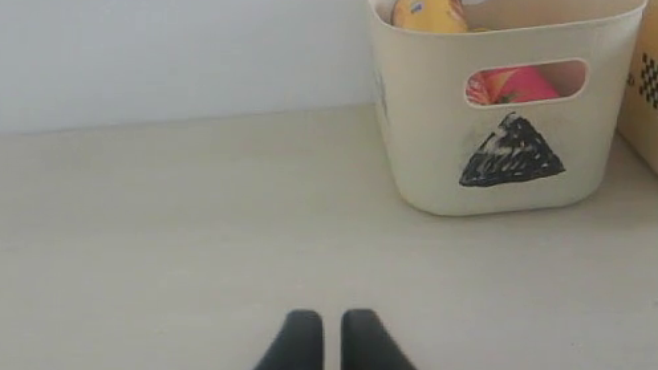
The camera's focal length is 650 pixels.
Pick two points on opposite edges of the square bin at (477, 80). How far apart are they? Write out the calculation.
Real size ≈ 16.6 cm
Edge pixels: (379, 90), (627, 65)
Size in pixels = √((627 − 379)² + (90 − 65)²) = 249 px
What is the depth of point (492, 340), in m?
0.38
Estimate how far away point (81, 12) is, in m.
0.62
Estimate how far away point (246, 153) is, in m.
0.61
